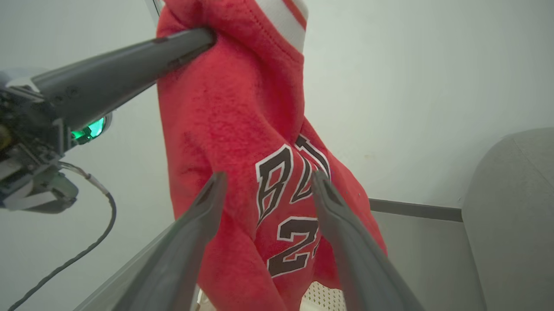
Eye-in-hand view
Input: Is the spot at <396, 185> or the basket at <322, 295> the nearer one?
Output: The basket at <322, 295>.
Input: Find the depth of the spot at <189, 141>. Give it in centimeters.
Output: Approx. 11.6 cm.
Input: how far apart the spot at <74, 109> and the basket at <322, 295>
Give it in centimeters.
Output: Approx. 52.0 cm.
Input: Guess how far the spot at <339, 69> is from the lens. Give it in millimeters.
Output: Approx. 555 mm.
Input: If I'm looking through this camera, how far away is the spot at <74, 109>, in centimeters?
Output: Approx. 9.4 cm.
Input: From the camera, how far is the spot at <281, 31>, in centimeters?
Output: Approx. 12.0 cm.
